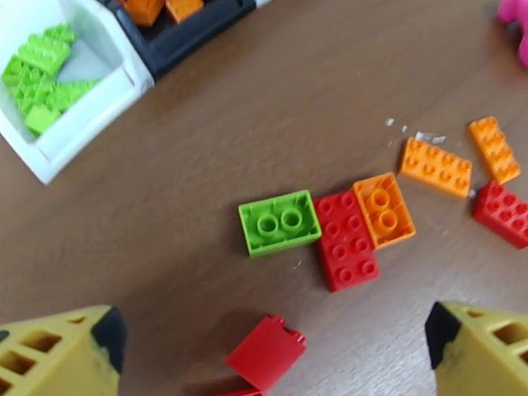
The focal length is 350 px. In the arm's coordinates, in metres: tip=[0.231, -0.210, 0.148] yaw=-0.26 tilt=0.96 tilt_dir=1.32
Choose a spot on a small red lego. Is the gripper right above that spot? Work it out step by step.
Small red lego: pixel (272, 347)
Going straight down, the gripper lands at: (269, 333)
Gap right in the image ≈ 0.002 m
Gap up in the image ≈ -0.009 m
Image right, in the arm's axes = (cos(yaw), sin(yaw)) = (cos(-0.26), sin(-0.26)) = (0.966, -0.257)
Image up, in the arm's axes = (-sin(yaw), cos(yaw)) = (0.257, 0.966)
Move = gap right × image right + gap up × image up = 0.002 × (0.966, -0.257) + (-0.009) × (0.257, 0.966) = (0.000, -0.009) m
Goal = tip + move = (0.231, -0.210) + (0.000, -0.009) = (0.231, -0.219) m
Length of the move = √(0.000² + (-0.009)²) = 0.009 m
Lined up (within 0.02 m)? 0.009 < 0.02, so yes
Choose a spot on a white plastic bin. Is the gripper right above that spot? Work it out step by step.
White plastic bin: pixel (12, 31)
Going straight down, the gripper lands at: (269, 333)
Gap right in the image ≈ -0.260 m
Gap up in the image ≈ 0.239 m
Image right, in the arm's axes = (cos(yaw), sin(yaw)) = (cos(-0.26), sin(-0.26)) = (0.966, -0.257)
Image up, in the arm's axes = (-sin(yaw), cos(yaw)) = (0.257, 0.966)
Move = gap right × image right + gap up × image up = -0.260 × (0.966, -0.257) + 0.239 × (0.257, 0.966) = (-0.190, 0.298) m
Goal = tip + move = (0.231, -0.210) + (-0.190, 0.298) = (0.041, 0.088) m
Length of the move = √((-0.190)² + 0.298²) = 0.353 m
Lined up (within 0.02 m)? 0.353 ≥ 0.02, so no
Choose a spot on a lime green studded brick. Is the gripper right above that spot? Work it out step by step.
Lime green studded brick: pixel (46, 54)
Going straight down, the gripper lands at: (269, 333)
Gap right in the image ≈ -0.207 m
Gap up in the image ≈ 0.213 m
Image right, in the arm's axes = (cos(yaw), sin(yaw)) = (cos(-0.26), sin(-0.26)) = (0.966, -0.257)
Image up, in the arm's axes = (-sin(yaw), cos(yaw)) = (0.257, 0.966)
Move = gap right × image right + gap up × image up = -0.207 × (0.966, -0.257) + 0.213 × (0.257, 0.966) = (-0.145, 0.259) m
Goal = tip + move = (0.231, -0.210) + (-0.145, 0.259) = (0.086, 0.049) m
Length of the move = √((-0.145)² + 0.259²) = 0.297 m
Lined up (within 0.02 m)? 0.297 ≥ 0.02, so no
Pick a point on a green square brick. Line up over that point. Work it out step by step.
Green square brick: pixel (279, 223)
Going straight down, the gripper lands at: (269, 333)
Gap right in the image ≈ 0.007 m
Gap up in the image ≈ 0.073 m
Image right, in the arm's axes = (cos(yaw), sin(yaw)) = (cos(-0.26), sin(-0.26)) = (0.966, -0.257)
Image up, in the arm's axes = (-sin(yaw), cos(yaw)) = (0.257, 0.966)
Move = gap right × image right + gap up × image up = 0.007 × (0.966, -0.257) + 0.073 × (0.257, 0.966) = (0.026, 0.069) m
Goal = tip + move = (0.231, -0.210) + (0.026, 0.069) = (0.257, -0.141) m
Length of the move = √(0.026² + 0.069²) = 0.074 m
Lined up already (within 0.02 m)? 0.074 ≥ 0.02, so no
